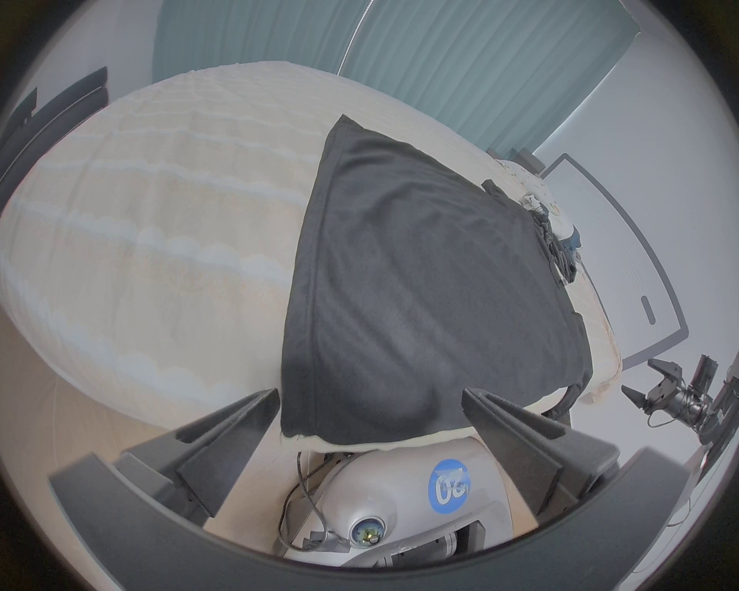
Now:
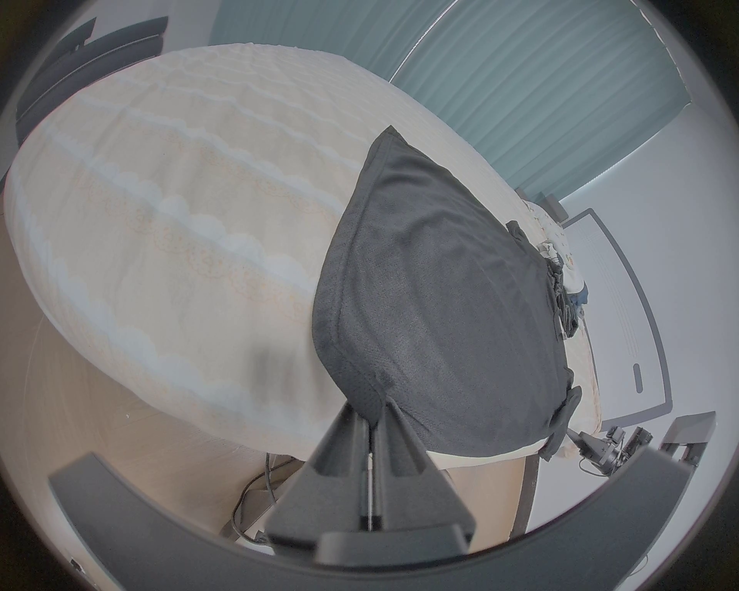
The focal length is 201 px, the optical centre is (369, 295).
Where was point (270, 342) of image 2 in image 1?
[259, 336]
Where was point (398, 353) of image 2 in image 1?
[387, 323]
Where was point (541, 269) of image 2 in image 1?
[526, 221]
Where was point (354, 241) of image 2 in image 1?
[323, 227]
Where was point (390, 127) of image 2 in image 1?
[343, 116]
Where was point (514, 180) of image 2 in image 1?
[483, 142]
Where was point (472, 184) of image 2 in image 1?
[438, 153]
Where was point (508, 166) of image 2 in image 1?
[474, 129]
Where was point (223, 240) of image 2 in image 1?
[199, 254]
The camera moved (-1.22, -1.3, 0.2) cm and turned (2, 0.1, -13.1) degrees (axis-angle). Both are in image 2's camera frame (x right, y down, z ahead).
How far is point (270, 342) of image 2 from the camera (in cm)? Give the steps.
In image 1: (259, 336)
Lens distortion: too large to triangulate
Estimated depth ≈ 9.7 cm
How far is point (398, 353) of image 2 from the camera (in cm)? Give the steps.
In image 1: (387, 323)
Lens distortion: small
Without the rotation = (387, 323) rotated by (-2, -0.1, 13.1) degrees = (379, 333)
Parallax in y = 333 − 353 = -20 px
Pixels from centre = 333 − 295 = 38 px
Depth = (focal length × move down − pixels from centre × move ahead) ÷ parallax = (201 × (-1.3) − 38 × 0.2) ÷ (-20) = (-261.3 − 7.6) ÷ (-20) = -268.9 ÷ (-20) = 13.4 cm
